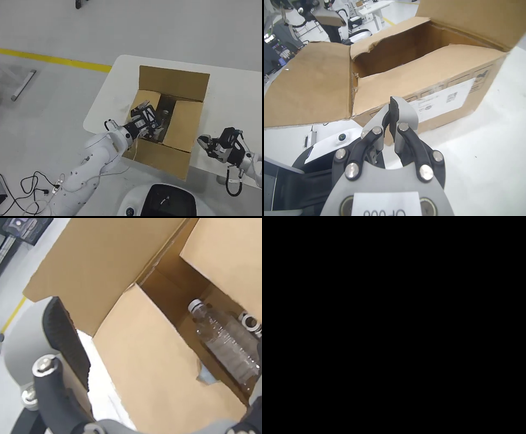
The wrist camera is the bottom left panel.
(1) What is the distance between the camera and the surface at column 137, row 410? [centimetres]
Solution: The surface at column 137, row 410 appears at a camera distance of 25.7 centimetres.
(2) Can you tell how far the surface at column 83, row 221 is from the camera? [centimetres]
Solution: The surface at column 83, row 221 lies at roughly 27.2 centimetres from the camera.
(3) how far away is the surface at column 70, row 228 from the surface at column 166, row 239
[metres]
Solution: The surface at column 70, row 228 lies at a distance from the surface at column 166, row 239 of about 0.133 metres.
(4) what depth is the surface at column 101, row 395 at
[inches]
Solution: Along the camera's viewing axis, the surface at column 101, row 395 is 20.7 inches out.
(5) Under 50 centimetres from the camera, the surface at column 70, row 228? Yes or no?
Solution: yes
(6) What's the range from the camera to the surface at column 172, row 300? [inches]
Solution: The surface at column 172, row 300 sits 14.5 inches from the camera.
